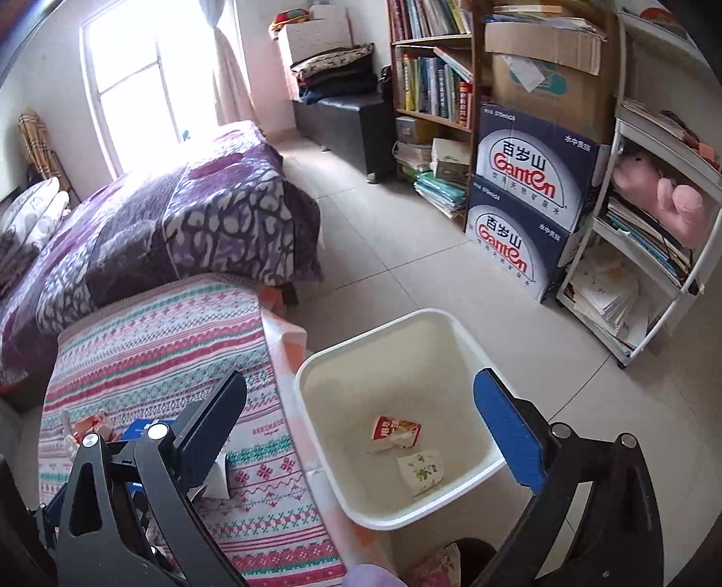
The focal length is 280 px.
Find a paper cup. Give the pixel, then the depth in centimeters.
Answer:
(421,471), 39.2 centimeters

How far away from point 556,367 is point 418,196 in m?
0.886

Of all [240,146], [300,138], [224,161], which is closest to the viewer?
[224,161]

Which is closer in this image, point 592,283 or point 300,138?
point 592,283

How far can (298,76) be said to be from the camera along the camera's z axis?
1.348m

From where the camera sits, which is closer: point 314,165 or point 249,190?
point 249,190

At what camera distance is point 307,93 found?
1.427m

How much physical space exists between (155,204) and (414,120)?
95.4 cm

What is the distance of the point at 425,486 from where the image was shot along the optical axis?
1.212 feet

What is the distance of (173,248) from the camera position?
0.496 m

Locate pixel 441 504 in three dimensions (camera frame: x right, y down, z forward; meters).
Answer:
(0.078, 0.203, 0.205)

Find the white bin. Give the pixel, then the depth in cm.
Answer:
(316, 435), 27.0 cm

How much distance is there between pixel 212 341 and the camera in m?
0.364

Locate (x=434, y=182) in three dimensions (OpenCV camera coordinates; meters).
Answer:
(0.264, -0.403, 0.937)

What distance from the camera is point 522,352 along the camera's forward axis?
23.64 inches

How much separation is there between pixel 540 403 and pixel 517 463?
593 mm

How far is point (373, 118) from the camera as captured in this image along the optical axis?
102.9 cm

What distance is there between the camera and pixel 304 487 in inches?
8.94

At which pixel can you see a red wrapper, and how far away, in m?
[394, 433], 0.457 m

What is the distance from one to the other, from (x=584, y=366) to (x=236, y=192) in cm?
93.4
